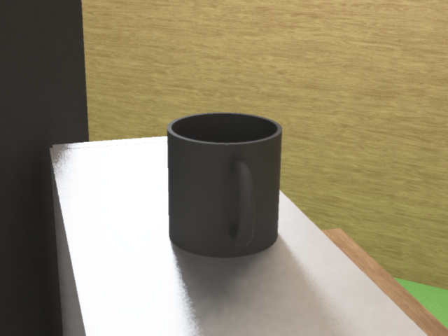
What distance is the surface at x=45, y=325 from the camera at? [feet]
2.5 feet

am i right that the surface at x=340, y=90 is further from camera than the mug at pixel x=215, y=183
Reply YES or NO.
YES

Which is nearer to the camera, would you say: the surface at x=125, y=82 or the surface at x=275, y=309?
The surface at x=275, y=309

How do the surface at x=444, y=73 and the surface at x=265, y=157 compare, which is closer to the camera?
The surface at x=265, y=157

